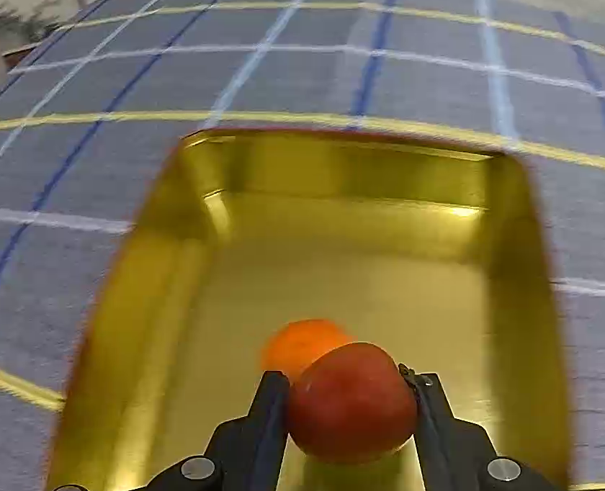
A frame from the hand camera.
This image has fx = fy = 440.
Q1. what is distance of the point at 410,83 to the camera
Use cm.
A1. Looks like 32.1cm.

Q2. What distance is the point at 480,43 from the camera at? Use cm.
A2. Around 36.5cm.

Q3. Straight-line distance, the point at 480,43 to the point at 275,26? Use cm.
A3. Straight line: 20.0cm.

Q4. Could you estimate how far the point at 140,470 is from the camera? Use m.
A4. It's roughly 0.164m from the lens.

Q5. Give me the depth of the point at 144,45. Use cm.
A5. Approximately 40.9cm.

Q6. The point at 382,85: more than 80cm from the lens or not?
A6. No.

